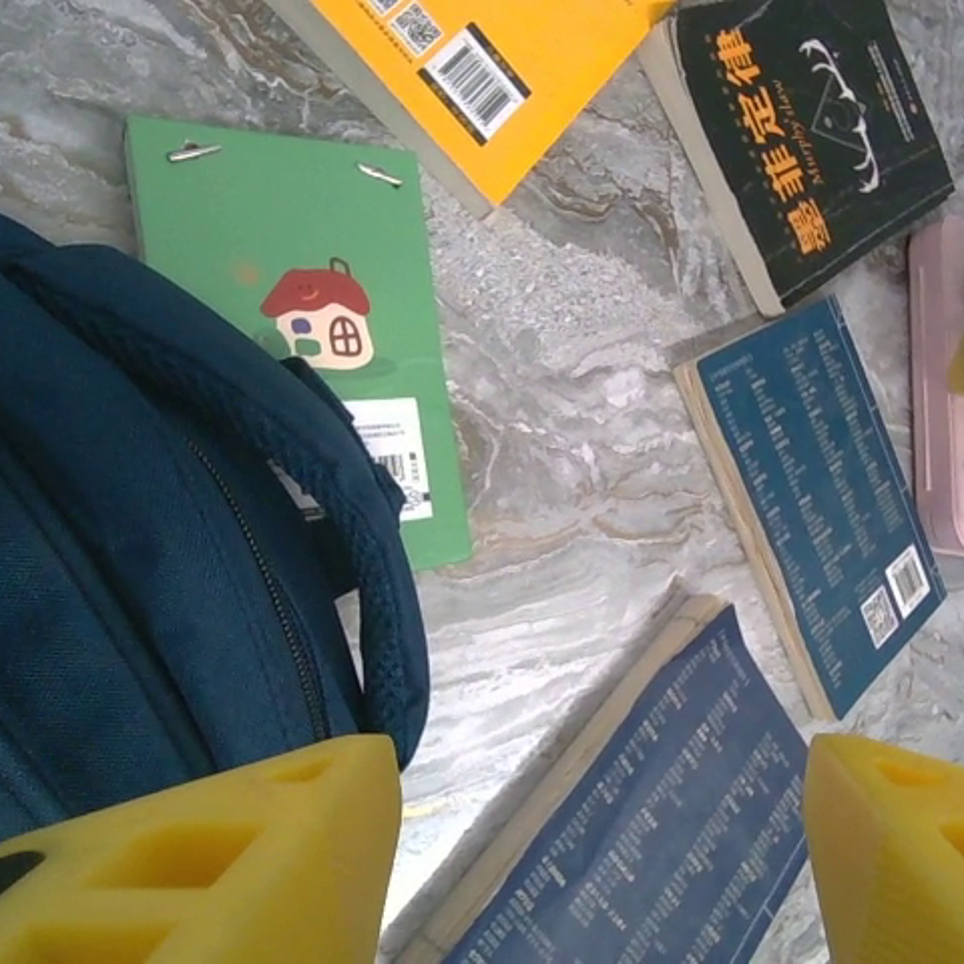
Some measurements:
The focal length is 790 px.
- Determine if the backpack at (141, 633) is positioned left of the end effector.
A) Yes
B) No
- A) Yes
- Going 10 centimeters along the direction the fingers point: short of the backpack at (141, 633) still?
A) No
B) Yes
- A) No
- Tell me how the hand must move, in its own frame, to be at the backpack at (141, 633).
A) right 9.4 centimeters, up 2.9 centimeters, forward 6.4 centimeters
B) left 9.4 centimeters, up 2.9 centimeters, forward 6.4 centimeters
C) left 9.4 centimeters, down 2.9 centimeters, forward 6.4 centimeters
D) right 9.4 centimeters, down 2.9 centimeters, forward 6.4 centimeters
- C) left 9.4 centimeters, down 2.9 centimeters, forward 6.4 centimeters
